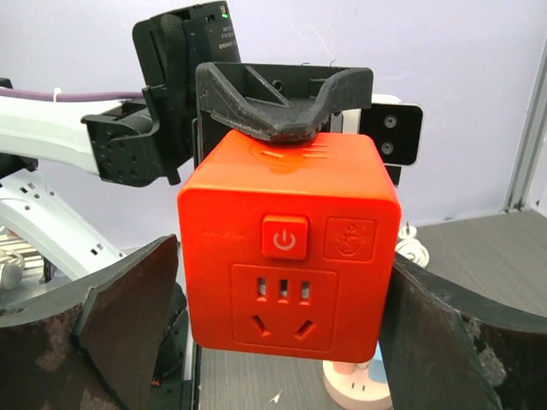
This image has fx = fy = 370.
The TCP must translate sideways to align with the power button, by 5 millimetres right.
